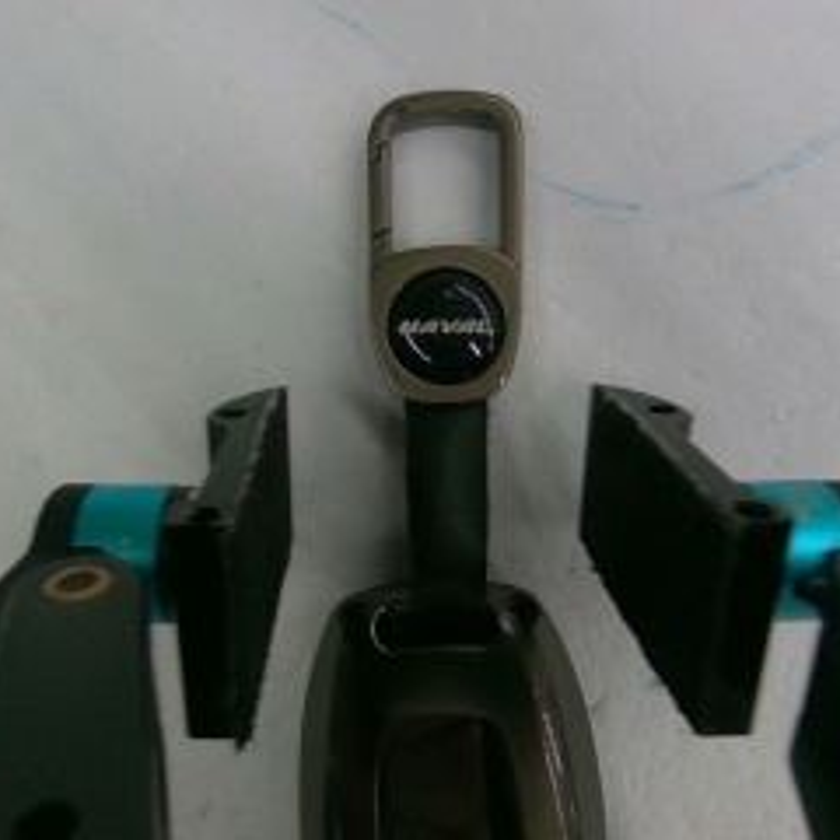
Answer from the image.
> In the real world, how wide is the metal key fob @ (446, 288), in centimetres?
approx. 2.1cm
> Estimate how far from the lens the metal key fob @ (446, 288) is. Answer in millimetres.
approx. 104mm
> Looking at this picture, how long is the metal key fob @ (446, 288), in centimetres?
approx. 4.3cm
